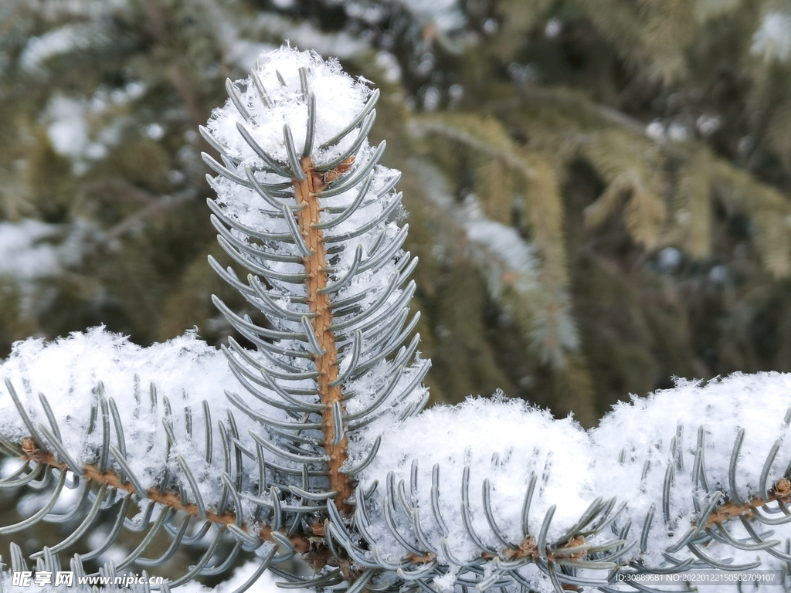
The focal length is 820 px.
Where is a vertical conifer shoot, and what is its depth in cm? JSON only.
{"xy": [315, 260], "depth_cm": 17.1}
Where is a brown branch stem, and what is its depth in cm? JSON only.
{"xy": [321, 324], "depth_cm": 17.5}
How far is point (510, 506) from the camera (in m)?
0.16
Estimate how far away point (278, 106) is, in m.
0.17
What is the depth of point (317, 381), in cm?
17.8
